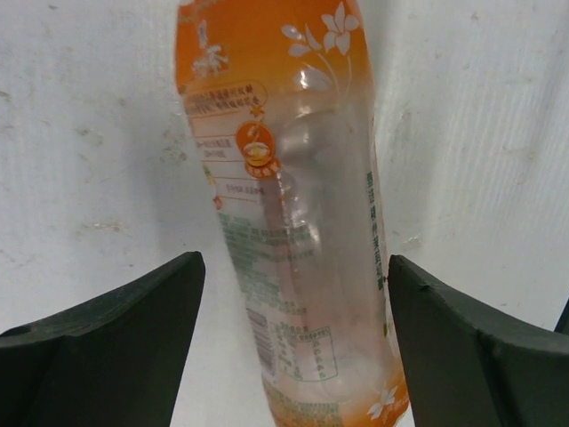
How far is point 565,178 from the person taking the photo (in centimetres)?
18.7

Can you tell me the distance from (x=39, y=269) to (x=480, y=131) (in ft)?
0.69

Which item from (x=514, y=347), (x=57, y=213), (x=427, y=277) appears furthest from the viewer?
(x=57, y=213)

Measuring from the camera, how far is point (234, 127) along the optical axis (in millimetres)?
106

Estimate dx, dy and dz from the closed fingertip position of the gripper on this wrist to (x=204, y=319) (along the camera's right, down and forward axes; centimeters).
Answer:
(-4.4, 3.5, 4.6)

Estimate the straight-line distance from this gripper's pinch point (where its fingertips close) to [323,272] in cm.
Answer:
3.1

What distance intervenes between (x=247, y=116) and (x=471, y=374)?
79 mm

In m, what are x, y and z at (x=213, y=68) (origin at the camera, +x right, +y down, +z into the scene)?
(-0.018, -0.038, 0.103)

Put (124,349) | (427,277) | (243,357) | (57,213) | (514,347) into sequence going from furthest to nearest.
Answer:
(243,357)
(57,213)
(427,277)
(124,349)
(514,347)

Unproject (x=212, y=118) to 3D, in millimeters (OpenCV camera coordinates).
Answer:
(-20, -27, 110)

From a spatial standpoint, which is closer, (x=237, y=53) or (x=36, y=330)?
(x=36, y=330)

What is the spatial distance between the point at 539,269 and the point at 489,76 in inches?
4.45

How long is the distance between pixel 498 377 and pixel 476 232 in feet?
0.48

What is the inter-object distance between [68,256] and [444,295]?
159 mm

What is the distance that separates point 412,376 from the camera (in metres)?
0.11

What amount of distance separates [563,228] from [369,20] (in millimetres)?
151

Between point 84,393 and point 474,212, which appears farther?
point 474,212

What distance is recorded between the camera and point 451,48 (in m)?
0.16

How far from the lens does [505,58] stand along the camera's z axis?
16.3 centimetres

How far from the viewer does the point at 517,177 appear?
7.24 inches

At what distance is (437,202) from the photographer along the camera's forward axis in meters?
0.18

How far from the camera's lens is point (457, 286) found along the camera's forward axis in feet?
0.67

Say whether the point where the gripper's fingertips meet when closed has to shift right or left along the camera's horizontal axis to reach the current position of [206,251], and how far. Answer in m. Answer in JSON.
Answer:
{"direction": "left", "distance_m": 0.040}

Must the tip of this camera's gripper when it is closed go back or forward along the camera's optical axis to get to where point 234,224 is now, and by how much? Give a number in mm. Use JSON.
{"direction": "back", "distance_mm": 28}

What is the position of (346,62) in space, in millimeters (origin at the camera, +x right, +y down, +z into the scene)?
(17, -41, 104)

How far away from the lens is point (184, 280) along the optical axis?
0.13m

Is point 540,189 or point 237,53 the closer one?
point 237,53
